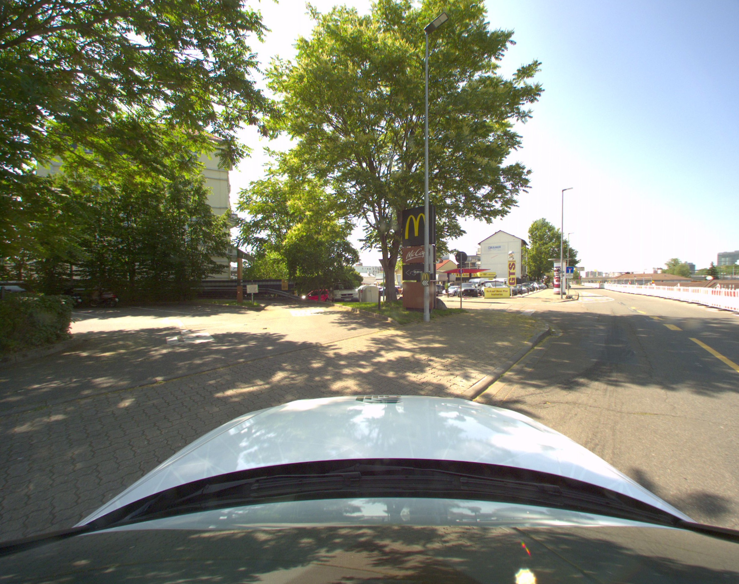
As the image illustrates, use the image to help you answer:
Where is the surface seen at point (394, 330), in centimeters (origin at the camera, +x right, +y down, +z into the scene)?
(58, 117, 820)

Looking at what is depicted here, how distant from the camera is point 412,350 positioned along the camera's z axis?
5.79 metres

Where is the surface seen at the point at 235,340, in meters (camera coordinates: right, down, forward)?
(-3.30, 1.18, 6.55)

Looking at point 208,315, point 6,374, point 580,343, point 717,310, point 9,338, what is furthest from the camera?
point 717,310

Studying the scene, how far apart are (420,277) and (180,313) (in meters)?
11.2

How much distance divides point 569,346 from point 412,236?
6.87m

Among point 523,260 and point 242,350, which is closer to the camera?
point 242,350

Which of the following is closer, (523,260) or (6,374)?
(6,374)

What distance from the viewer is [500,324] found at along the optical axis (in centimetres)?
950

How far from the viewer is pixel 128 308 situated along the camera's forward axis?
14295 millimetres

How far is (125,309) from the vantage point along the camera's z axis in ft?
46.8

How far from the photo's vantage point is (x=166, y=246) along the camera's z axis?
15768mm

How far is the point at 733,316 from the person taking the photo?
11245 mm

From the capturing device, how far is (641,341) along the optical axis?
701cm

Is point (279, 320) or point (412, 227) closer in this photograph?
point (279, 320)

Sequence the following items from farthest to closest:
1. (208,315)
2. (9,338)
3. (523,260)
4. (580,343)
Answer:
(523,260)
(208,315)
(580,343)
(9,338)

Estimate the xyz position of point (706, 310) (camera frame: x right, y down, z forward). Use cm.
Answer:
(1632, 100, 1361)

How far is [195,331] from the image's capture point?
8.09m

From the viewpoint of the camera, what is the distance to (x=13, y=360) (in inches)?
191

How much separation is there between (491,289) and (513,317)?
17644 mm

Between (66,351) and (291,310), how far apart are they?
8.88 m

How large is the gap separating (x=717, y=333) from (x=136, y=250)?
80.0 feet

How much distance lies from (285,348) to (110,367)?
2.72 m
